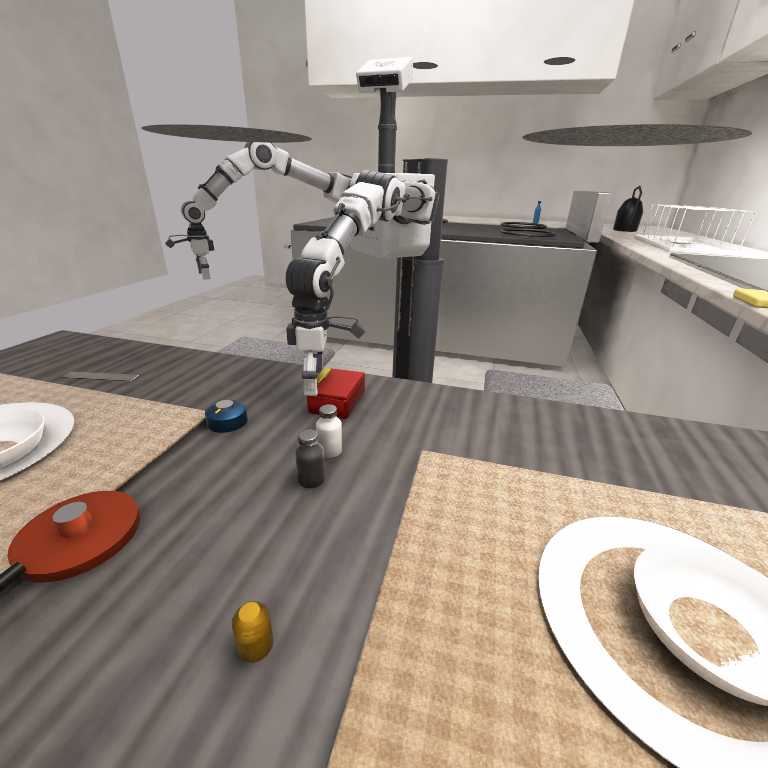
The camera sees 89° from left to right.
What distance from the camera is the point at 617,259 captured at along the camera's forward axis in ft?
9.267

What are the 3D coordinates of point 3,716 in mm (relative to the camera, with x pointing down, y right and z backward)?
(298, -341, -350)

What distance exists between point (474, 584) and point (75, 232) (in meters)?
5.190

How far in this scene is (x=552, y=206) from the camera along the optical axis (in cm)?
372.2

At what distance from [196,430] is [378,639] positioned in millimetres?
526

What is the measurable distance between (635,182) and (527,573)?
416.6 cm

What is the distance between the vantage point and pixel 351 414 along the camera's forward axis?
82.0 centimetres

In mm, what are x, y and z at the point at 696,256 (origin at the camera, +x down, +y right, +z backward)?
(-593, 1454, -1819)

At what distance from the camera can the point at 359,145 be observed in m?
3.920

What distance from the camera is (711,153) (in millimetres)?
3028

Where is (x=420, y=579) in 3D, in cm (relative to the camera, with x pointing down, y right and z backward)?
(23.5, 4.4, -47.0)

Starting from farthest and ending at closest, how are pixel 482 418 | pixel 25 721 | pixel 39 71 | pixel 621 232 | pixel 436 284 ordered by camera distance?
1. pixel 39 71
2. pixel 621 232
3. pixel 436 284
4. pixel 482 418
5. pixel 25 721

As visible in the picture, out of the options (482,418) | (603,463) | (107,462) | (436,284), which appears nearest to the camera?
(107,462)

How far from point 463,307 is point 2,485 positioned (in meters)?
2.597

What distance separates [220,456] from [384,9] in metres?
3.183

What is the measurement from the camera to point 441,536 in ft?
1.732

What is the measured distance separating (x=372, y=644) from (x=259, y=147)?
147.4 cm

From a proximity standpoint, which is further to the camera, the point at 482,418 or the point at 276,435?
the point at 482,418

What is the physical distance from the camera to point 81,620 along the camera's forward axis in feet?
1.400

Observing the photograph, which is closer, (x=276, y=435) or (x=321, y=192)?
(x=276, y=435)

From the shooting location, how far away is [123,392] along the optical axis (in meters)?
0.874

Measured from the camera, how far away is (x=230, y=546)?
1.699 ft

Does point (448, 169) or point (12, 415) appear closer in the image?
point (12, 415)
